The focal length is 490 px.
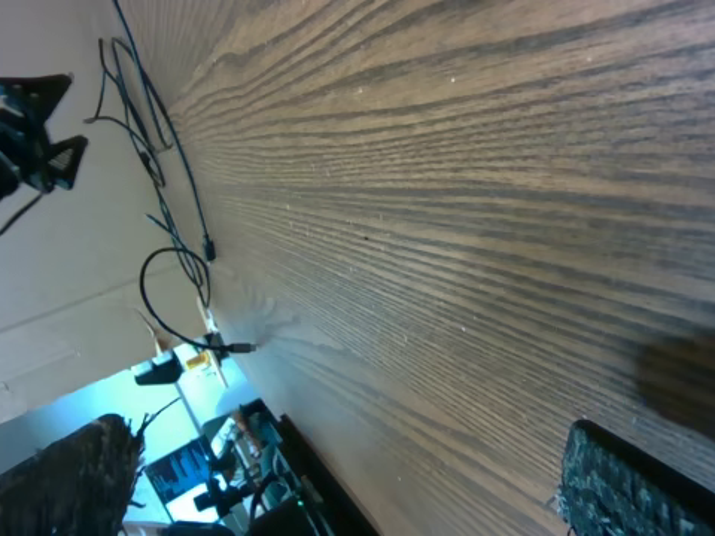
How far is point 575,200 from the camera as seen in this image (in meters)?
0.094

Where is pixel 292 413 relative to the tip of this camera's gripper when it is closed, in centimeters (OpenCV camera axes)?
(-6.6, 11.6, 40.4)

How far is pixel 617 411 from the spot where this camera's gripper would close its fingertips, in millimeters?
59

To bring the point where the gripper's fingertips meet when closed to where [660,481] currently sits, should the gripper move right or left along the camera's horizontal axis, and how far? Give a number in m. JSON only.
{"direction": "right", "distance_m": 0.043}

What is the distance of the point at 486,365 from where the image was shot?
145 mm

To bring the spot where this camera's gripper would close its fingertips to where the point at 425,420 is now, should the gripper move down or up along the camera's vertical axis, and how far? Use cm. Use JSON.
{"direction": "down", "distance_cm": 2.9}

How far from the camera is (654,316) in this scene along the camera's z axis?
8.9 centimetres

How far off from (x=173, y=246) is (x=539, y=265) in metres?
0.866

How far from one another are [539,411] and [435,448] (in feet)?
0.277

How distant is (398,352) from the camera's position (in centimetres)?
19.8

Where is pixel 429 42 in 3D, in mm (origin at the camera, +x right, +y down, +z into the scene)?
(17, -52, 110)

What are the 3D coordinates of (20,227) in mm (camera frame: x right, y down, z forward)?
(-554, -67, 785)

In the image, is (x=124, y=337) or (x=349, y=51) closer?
(x=349, y=51)

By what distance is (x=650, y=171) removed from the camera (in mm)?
79

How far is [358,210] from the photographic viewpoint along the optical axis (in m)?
0.177

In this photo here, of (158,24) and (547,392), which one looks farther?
(158,24)

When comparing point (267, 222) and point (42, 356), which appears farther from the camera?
point (42, 356)

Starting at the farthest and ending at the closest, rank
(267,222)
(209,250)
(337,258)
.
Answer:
(209,250) → (267,222) → (337,258)

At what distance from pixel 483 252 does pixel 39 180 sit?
23.93 inches

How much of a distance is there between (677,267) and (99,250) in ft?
2.996

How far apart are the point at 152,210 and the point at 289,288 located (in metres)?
0.664

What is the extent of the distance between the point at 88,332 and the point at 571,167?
0.930m

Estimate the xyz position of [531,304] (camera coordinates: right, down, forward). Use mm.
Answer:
(42, 9, 117)

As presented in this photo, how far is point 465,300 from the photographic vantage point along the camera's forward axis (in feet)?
0.460

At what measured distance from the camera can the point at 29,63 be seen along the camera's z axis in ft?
2.481

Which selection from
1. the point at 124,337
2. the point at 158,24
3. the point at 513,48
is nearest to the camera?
the point at 513,48

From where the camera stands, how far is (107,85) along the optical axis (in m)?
0.805
